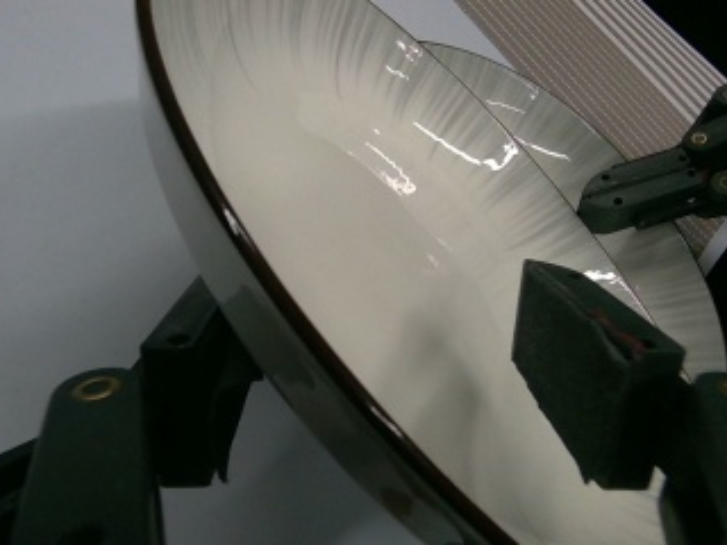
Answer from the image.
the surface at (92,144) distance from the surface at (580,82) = 0.316 m
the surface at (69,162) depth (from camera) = 0.153 m
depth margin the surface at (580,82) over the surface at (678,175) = 0.151 m
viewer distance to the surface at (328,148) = 0.194 m
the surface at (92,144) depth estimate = 0.160 m
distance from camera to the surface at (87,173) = 0.154 m
